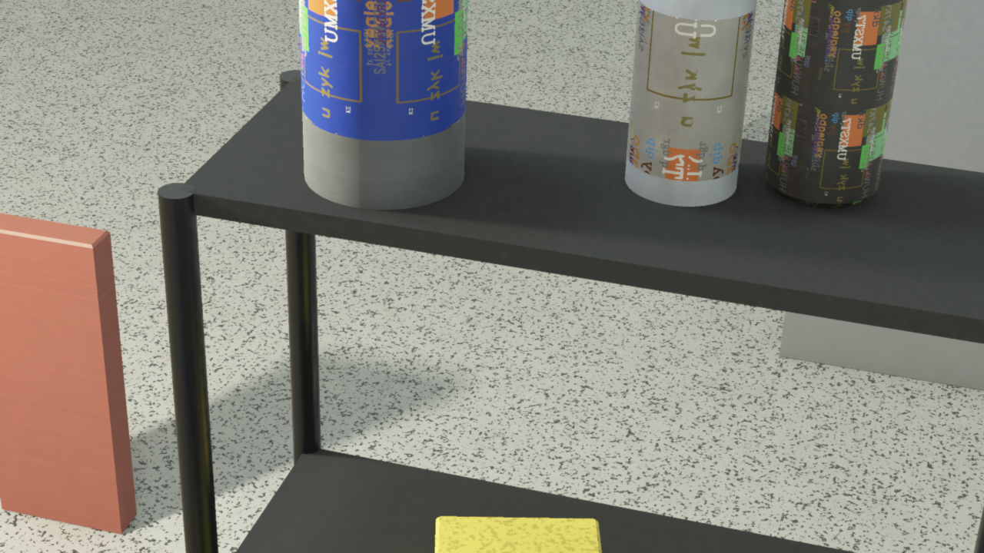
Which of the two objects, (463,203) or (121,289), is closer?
(463,203)

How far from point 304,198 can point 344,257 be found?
2.719m

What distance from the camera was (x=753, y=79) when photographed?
14.916 feet

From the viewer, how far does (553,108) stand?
14.224ft

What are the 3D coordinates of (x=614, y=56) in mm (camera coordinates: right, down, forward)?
(341, -613, 4665)

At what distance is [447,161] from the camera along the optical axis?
2.921ft

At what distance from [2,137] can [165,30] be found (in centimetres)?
79.5

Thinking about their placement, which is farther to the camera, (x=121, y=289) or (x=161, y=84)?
(x=161, y=84)

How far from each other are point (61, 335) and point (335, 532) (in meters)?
1.598

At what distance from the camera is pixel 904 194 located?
0.919 meters

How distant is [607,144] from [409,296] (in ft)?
8.258

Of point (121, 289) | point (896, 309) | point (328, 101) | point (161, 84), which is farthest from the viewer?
point (161, 84)

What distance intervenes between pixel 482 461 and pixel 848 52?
216.9 cm

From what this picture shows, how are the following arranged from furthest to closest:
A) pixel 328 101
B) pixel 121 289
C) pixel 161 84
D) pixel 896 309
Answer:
pixel 161 84
pixel 121 289
pixel 328 101
pixel 896 309

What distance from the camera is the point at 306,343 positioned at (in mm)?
1126

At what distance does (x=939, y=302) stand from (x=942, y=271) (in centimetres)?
3.3

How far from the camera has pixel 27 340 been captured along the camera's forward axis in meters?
2.611

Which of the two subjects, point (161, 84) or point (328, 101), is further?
point (161, 84)

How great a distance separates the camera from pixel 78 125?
4.161 metres

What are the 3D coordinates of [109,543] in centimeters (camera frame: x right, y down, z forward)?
(-62.4, 43.6, 273.6)

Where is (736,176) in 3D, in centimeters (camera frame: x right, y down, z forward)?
(13.3, -5.5, 91.1)

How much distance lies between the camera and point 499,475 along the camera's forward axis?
9.609 ft

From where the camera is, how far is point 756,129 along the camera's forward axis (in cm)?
425.7
